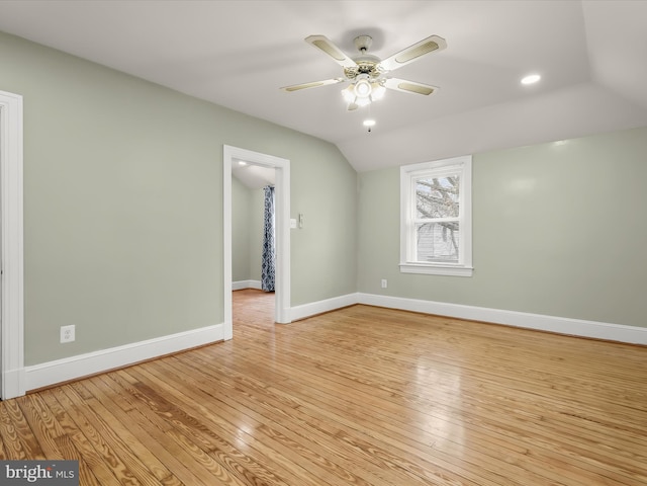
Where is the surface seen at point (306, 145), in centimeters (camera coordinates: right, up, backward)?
(-24, 141, -486)

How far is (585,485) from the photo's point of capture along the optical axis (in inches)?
62.0

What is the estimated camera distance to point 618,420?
213cm

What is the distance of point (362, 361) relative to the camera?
3188 mm

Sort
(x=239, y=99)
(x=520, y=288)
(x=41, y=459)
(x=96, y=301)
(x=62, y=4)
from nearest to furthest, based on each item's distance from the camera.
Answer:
(x=41, y=459)
(x=62, y=4)
(x=96, y=301)
(x=239, y=99)
(x=520, y=288)

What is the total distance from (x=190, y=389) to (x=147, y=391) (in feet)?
1.04

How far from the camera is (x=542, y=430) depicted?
2.03 m

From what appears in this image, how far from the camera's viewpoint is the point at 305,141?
15.9 ft

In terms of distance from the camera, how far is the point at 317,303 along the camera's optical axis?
16.6 feet

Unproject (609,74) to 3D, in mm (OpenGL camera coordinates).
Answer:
(2509, 1479, -2949)

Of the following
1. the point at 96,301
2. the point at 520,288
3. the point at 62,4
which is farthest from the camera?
the point at 520,288

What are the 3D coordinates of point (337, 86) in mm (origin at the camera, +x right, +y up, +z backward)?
(135, 1540, -3311)

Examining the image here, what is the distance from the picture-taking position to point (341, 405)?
7.71ft

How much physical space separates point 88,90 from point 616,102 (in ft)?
16.3

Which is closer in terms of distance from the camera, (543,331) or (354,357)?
(354,357)

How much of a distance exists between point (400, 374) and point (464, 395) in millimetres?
547

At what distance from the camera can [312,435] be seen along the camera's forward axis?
199cm

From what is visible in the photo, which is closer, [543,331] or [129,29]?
[129,29]

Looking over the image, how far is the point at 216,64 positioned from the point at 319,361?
2824mm

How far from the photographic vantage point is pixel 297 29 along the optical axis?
7.88 feet

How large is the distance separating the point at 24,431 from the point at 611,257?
5.39 meters

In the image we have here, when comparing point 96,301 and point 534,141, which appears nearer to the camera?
point 96,301

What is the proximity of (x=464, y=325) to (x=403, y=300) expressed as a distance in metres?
1.08
